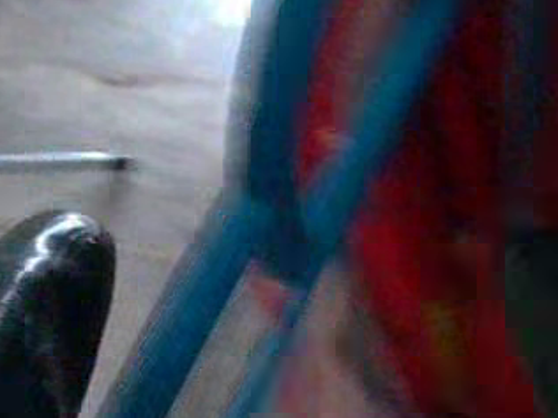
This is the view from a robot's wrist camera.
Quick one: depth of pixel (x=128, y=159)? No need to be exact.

Looks like 40 in.

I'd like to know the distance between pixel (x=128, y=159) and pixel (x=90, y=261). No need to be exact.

The distance is about 37 in.

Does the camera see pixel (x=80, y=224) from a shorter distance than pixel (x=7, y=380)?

No.

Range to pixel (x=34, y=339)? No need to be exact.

Around 3 in.

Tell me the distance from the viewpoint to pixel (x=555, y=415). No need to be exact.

It's 3 in away.

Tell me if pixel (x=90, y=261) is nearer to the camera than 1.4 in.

No.

